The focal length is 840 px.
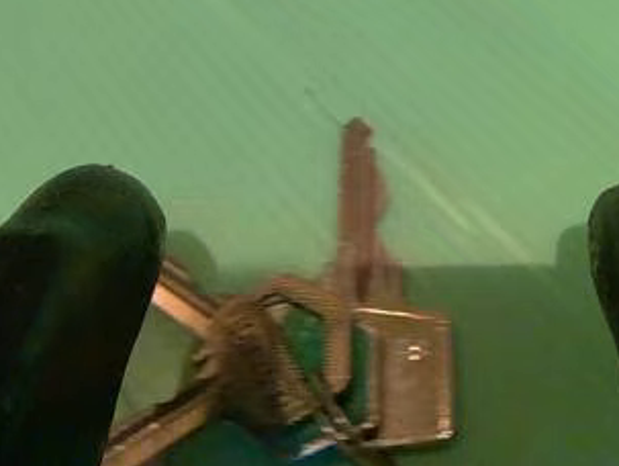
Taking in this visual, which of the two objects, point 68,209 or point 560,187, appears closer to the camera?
point 68,209

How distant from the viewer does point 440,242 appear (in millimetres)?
117

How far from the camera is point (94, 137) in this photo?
134mm

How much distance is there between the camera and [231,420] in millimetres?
110

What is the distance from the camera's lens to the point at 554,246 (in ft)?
0.375

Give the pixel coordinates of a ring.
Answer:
(317, 344)

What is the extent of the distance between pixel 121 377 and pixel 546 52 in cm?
8.0

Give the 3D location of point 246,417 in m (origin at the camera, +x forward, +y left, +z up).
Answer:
(0.109, 0.008, -0.023)

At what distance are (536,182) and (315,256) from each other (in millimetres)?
33

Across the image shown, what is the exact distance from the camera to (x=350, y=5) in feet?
0.448

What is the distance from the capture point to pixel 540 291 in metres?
0.112

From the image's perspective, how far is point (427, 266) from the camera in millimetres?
116

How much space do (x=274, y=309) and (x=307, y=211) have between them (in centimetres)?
1.6

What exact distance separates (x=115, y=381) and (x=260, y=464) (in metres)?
0.026

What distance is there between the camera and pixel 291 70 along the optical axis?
13.4 cm

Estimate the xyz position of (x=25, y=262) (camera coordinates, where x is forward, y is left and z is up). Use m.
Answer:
(0.074, 0.025, -0.003)

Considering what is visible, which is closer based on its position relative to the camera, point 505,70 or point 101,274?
point 101,274
